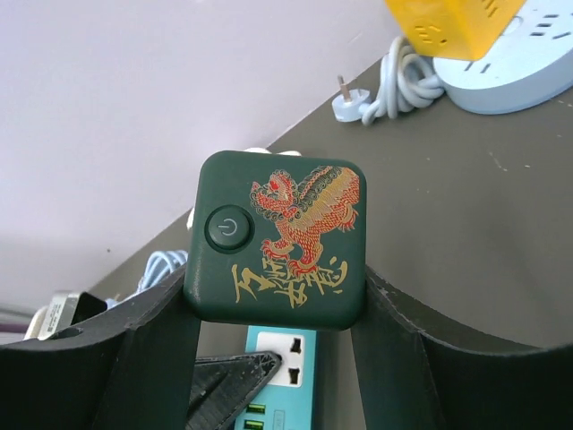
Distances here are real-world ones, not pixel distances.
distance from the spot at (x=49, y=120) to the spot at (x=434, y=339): 45 cm
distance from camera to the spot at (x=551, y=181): 20 cm
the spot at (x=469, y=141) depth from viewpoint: 25 cm
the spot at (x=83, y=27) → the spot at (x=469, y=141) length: 34 cm
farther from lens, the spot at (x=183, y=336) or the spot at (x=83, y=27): The spot at (x=83, y=27)
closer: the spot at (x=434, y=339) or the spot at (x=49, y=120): The spot at (x=434, y=339)
